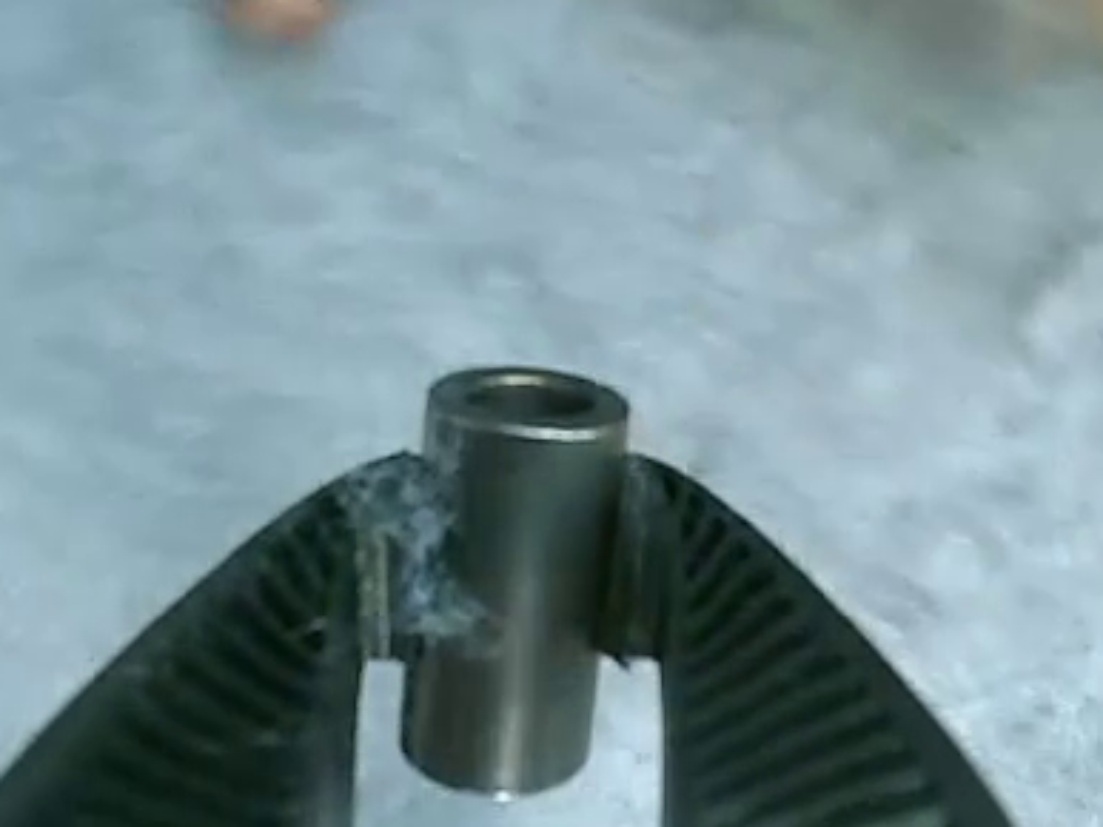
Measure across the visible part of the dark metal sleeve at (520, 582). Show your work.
Actual span ~ 1.5 cm
Opposite edges: (445, 577), (607, 589)
Apparent span = sqrt((607 - 445)**2 + (589 - 577)**2) = 162 px
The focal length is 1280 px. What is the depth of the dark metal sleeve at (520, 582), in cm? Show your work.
Distance = focal length * actual span / apparent span = 1280 * 1.5 / 162 = 11.9 cm
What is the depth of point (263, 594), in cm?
10.1
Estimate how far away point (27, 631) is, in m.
0.243
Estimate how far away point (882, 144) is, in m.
0.212
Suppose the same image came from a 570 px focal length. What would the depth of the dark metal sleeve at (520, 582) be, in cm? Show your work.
Distance = focal length * actual span / apparent span = 570 * 1.5 / 162 = 5.3 cm
